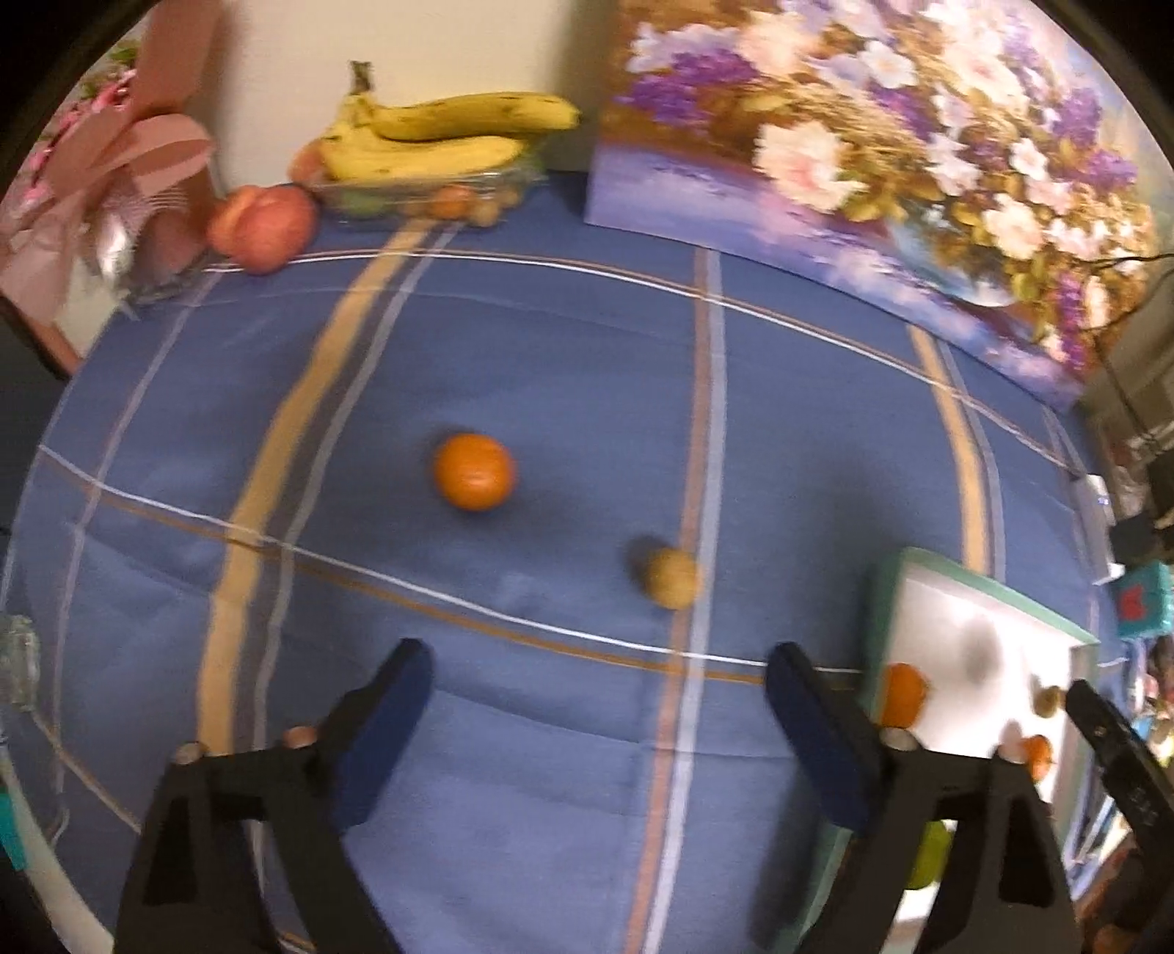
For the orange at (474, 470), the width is 3.8 cm.
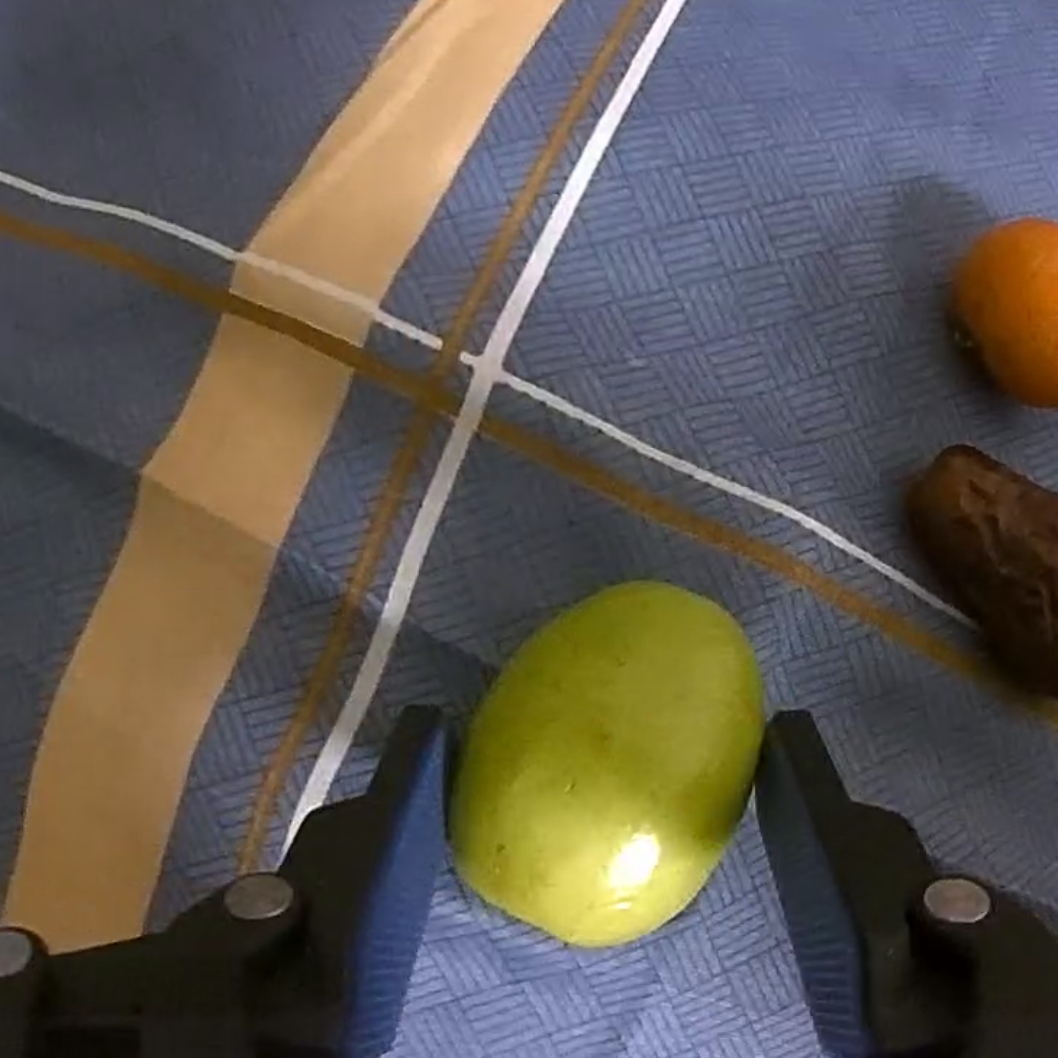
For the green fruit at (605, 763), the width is 3.6 cm.
